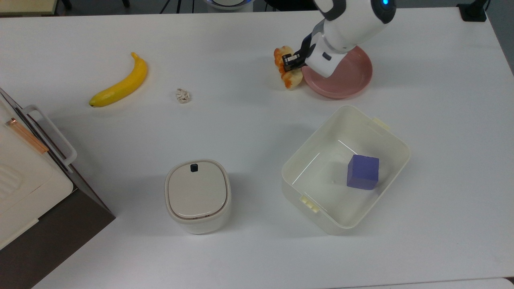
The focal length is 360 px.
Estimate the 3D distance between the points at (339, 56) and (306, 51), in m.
0.09
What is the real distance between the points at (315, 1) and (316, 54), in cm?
10.5
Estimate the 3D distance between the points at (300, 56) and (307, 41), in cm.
4.0
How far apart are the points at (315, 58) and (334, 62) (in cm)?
4.6
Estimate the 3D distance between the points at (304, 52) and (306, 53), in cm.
0.4
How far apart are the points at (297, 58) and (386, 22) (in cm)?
24.0
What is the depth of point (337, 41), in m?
0.73
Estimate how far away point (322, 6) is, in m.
0.70
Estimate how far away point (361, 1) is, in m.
0.64
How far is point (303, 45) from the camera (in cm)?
82.6
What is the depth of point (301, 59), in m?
0.85
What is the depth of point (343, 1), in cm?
66.9
